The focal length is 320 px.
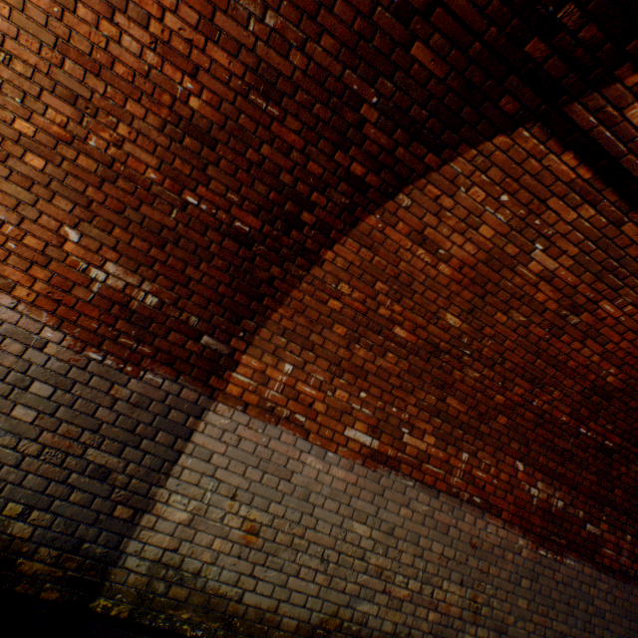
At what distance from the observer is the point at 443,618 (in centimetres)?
307

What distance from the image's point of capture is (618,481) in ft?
13.4

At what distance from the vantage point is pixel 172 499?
8.14ft

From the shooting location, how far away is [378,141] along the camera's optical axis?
2531 millimetres

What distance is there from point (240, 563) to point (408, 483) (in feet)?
5.51

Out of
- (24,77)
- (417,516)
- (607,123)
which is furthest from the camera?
(417,516)

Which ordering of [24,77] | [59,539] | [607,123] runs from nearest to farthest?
[607,123], [59,539], [24,77]

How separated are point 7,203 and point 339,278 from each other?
2.67 meters

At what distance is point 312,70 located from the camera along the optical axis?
7.57ft

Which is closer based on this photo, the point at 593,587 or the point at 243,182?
the point at 243,182

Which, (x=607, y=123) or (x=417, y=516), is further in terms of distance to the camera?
(x=417, y=516)

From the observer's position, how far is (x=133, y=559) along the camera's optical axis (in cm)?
233

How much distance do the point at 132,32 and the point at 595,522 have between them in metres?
6.82

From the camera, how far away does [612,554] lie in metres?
3.98

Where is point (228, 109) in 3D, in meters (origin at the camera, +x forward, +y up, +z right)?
(2.50, 1.64, -0.71)

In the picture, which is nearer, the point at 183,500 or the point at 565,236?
the point at 183,500

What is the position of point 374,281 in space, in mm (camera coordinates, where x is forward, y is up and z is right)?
(3082, 361, 535)

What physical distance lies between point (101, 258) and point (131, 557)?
227cm

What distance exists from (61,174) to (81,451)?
6.99 ft

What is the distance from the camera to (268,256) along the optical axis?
290 cm

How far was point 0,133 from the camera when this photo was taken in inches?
94.8

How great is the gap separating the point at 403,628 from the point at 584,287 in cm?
360

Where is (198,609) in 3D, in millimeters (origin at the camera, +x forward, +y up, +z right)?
(2406, -2192, -906)
